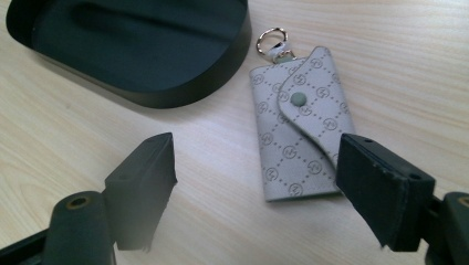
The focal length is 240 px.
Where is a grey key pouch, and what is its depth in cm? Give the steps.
Pixel: (299, 137)
Edge pixels: (257, 129), (350, 117)
Span in the image = sqrt((350 - 257)^2 + (129 - 117)^2) = 94 px
Physical span ≈ 6.2 cm
Distance = focal length * physical span / span in the image = 240 * 6.2 / 94 = 15.8 cm
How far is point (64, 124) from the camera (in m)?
0.231
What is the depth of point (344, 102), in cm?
16.1
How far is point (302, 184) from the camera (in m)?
0.150
